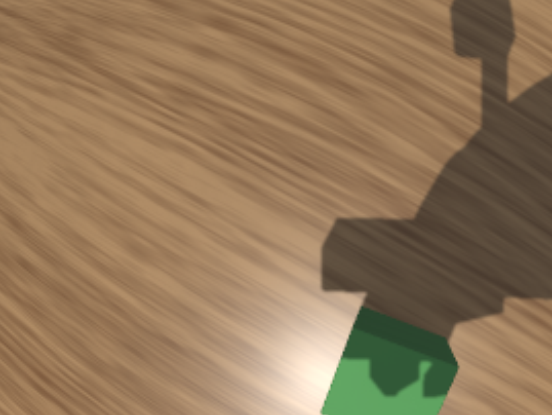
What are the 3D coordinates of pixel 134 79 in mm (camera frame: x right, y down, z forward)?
(-100, -91, 295)

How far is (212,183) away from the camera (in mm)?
276

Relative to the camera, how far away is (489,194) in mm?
233

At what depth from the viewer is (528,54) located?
0.755ft

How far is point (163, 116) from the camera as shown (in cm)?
28.7

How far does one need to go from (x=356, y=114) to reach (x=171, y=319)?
17.2cm

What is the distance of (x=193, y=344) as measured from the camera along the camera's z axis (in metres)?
0.28

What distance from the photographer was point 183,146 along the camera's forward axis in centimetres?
28.2

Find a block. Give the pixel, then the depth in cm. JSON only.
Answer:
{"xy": [390, 379], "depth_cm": 18.8}

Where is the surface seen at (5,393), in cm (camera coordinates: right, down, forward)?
(-25.1, 14.4, 32.6)

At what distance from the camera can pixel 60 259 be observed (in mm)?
307

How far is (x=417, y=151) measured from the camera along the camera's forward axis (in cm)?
24.5
